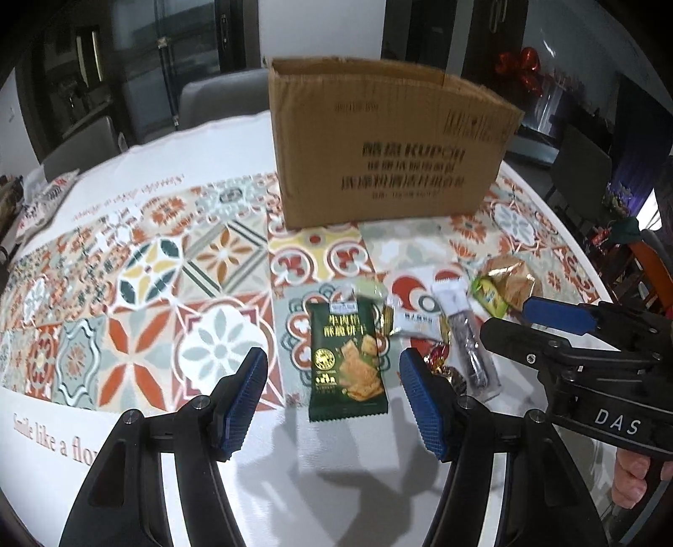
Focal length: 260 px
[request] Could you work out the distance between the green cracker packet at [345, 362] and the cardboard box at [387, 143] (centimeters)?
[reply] ~17 cm
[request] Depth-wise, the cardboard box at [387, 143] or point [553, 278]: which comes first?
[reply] The cardboard box at [387, 143]
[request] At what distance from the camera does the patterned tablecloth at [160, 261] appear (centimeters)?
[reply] ~23 cm
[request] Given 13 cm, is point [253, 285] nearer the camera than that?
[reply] No
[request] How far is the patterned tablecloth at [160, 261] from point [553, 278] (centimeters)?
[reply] ~45 cm
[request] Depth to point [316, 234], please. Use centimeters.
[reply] ~25 cm
